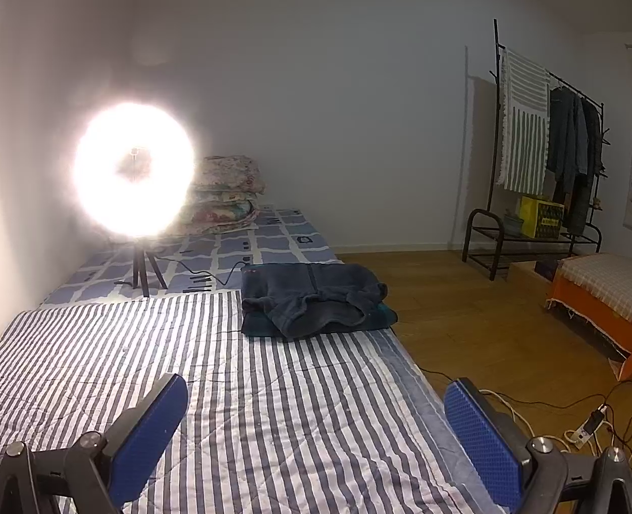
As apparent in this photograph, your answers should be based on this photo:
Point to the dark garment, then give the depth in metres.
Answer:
[316, 305], 0.683 metres

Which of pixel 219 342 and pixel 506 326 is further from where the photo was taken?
pixel 506 326

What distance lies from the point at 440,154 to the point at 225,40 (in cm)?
168.6

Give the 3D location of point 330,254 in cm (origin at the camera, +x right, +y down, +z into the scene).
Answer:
(5.5, -1.1, 119.3)

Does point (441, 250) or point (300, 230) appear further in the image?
point (441, 250)

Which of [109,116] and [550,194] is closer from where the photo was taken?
[109,116]

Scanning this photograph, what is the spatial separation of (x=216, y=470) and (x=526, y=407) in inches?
39.71

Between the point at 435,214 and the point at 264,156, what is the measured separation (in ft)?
4.392

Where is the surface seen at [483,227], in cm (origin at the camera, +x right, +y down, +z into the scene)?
(125.3, -24.1, 210.0)

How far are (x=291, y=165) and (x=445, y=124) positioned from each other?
1.214 metres

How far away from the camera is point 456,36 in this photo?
1795mm

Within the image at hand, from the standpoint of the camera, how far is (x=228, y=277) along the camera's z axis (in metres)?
0.961

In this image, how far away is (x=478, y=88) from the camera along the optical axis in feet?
6.501

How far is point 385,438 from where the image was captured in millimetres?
394

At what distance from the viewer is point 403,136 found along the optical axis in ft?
6.648

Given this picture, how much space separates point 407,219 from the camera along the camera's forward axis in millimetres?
2248

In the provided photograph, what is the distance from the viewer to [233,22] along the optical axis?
4.851 ft

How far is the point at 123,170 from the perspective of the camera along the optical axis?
708 mm
